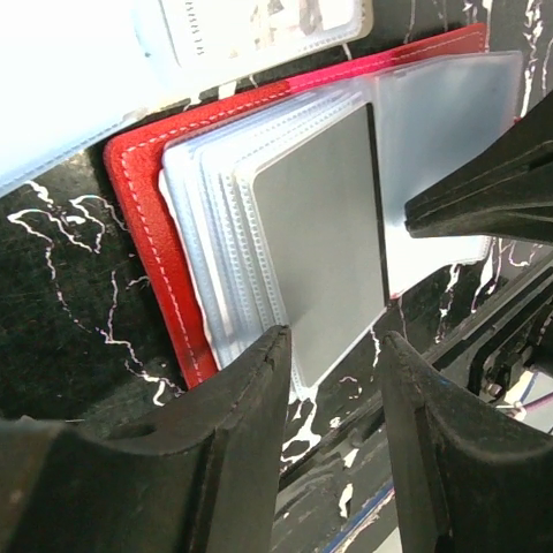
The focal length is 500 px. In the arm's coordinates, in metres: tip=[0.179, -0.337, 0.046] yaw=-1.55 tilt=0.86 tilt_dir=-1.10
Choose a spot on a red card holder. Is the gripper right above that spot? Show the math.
Red card holder: at (135, 149)
Spot straight below the gripper: (296, 318)
Offset right in the picture ≈ -0.035 m
Offset up in the picture ≈ 0.059 m
Picture right, in the arm's axes = (cos(yaw), sin(yaw)) = (cos(-1.55), sin(-1.55)) = (0.021, -1.000)
Picture up, in the arm's axes = (-sin(yaw), cos(yaw)) = (1.000, 0.021)
Move = offset right × picture right + offset up × picture up = -0.035 × (0.021, -1.000) + 0.059 × (1.000, 0.021) = (0.058, 0.036) m
Target = tip + move = (0.179, -0.337) + (0.058, 0.036) = (0.237, -0.301) m
Distance to move = √(0.058² + 0.036²) = 0.068 m
Lined up (within 0.02 m)? 0.068 ≥ 0.02, so no
